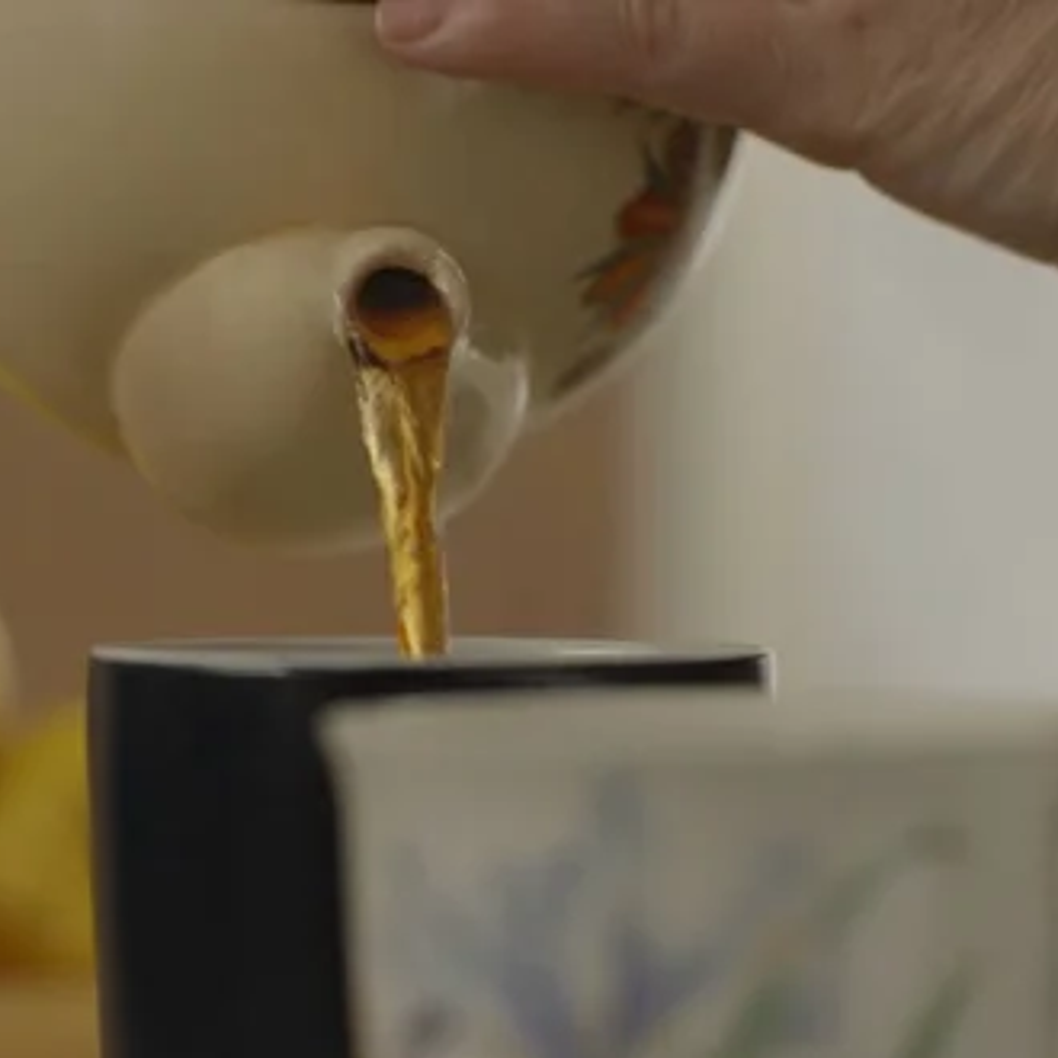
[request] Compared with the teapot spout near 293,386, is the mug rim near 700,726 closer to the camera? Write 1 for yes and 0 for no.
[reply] 1
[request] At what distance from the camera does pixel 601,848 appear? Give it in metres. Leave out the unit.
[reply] 0.487
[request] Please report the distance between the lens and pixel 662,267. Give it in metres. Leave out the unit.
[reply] 0.684
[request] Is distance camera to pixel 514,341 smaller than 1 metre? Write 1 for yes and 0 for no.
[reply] 1
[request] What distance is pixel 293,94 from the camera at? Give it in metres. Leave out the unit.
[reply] 0.642
